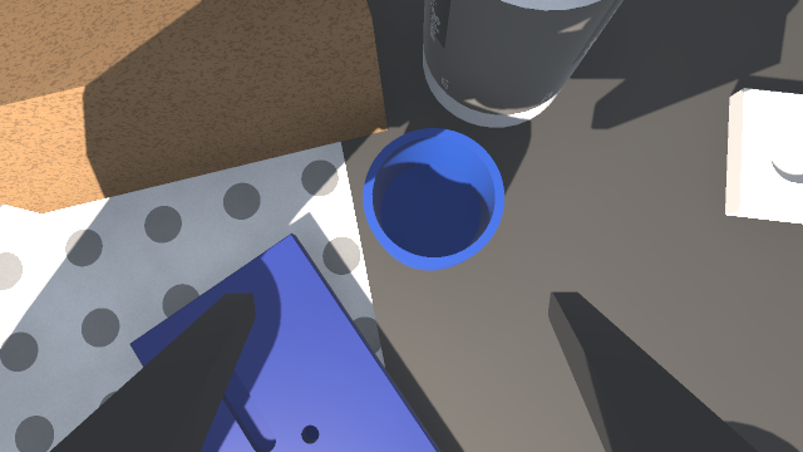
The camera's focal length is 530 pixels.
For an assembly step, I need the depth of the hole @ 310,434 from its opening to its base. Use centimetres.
0.6 centimetres

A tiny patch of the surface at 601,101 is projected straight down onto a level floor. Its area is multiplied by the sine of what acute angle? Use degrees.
90 deg

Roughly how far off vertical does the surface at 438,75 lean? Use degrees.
0 deg

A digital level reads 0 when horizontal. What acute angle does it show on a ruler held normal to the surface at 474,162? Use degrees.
1 deg

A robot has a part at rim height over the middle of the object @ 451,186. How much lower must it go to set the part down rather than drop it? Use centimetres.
3.3 centimetres

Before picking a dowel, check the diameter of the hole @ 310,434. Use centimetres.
0.7 centimetres

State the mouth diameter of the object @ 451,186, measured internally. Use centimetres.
4.1 centimetres

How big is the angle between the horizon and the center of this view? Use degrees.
82 deg

